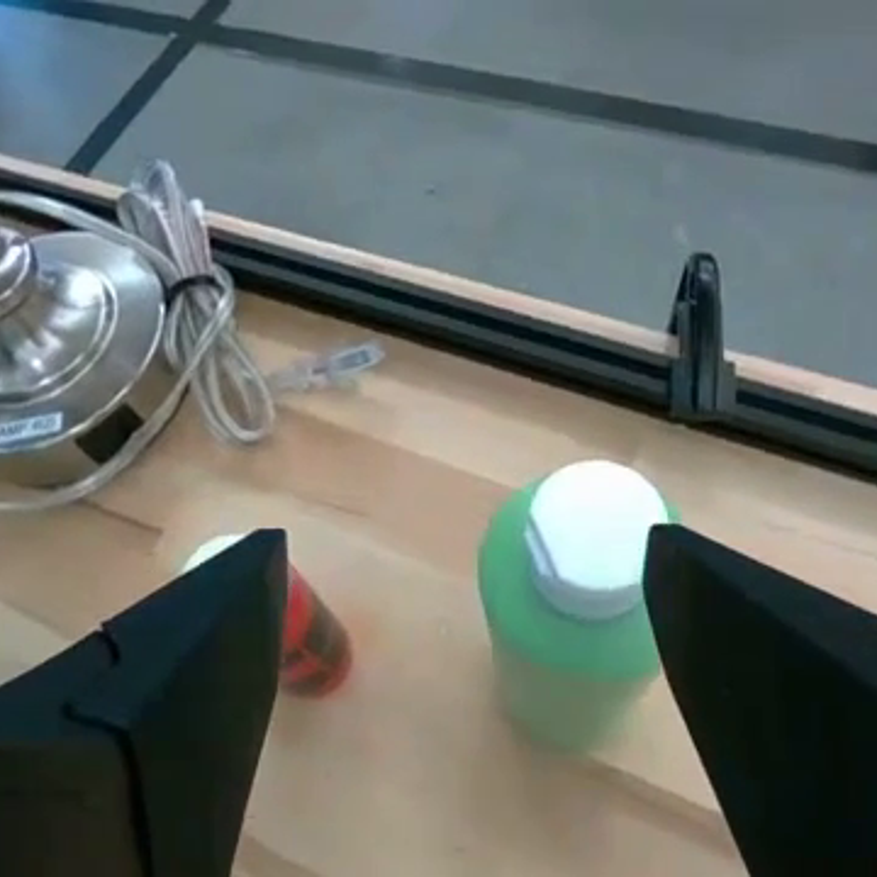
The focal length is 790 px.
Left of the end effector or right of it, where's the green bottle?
Hmm, right.

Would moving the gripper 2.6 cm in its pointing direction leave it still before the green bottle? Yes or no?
Yes

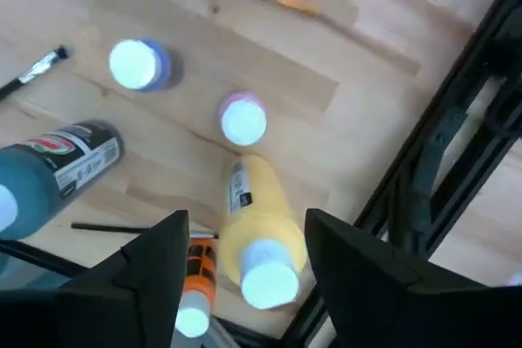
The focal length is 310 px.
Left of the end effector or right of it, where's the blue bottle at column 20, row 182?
Hmm, left.

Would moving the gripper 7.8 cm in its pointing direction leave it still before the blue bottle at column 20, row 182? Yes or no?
No

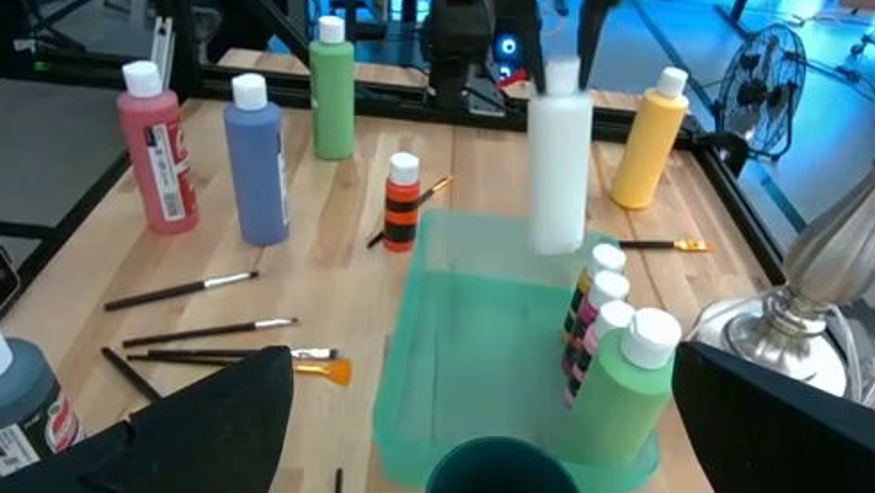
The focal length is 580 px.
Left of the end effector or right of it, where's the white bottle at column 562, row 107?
Hmm, right.

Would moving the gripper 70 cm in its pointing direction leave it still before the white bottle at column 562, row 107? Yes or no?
No

